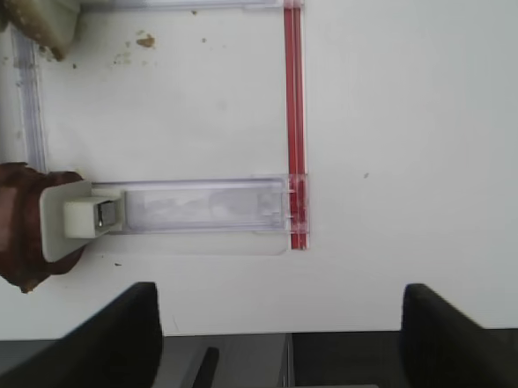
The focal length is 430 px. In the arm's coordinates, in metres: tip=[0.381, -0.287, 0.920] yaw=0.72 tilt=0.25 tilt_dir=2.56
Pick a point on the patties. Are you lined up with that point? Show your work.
Patties: pixel (19, 229)
Where the gripper would land: (296, 215)
Error right in the image ~ -0.138 m
Error up in the image ~ 0.002 m
Image right, in the arm's axes = (cos(yaw), sin(yaw)) = (cos(0.72), sin(0.72)) = (0.752, 0.659)
Image up, in the arm's axes = (-sin(yaw), cos(yaw)) = (-0.659, 0.752)
Move = error right * image right + error up * image up = -0.138 * (0.752, 0.659) + 0.002 * (-0.659, 0.752) = (-0.105, -0.089) m
New position = tip + move = (0.381, -0.287) + (-0.105, -0.089) = (0.276, -0.376) m
Length of the move = sqrt((-0.105)**2 + (-0.089)**2) = 0.138 m
Lined up (within 0.02 m)? 0.138 >= 0.02, so no
